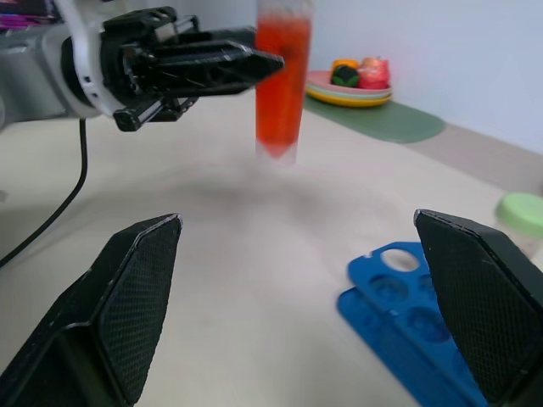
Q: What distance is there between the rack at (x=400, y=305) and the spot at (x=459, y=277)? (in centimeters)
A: Around 16.0 centimeters.
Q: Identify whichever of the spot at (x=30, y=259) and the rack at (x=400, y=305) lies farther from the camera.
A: The spot at (x=30, y=259).
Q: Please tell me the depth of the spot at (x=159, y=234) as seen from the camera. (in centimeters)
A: I'd say 8.5 centimeters.
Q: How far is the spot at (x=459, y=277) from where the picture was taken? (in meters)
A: I'd say 0.078 meters.
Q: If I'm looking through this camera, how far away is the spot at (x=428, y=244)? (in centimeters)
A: About 9.4 centimeters from the camera.
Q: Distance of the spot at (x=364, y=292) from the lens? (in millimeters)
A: I'd say 235 millimeters.
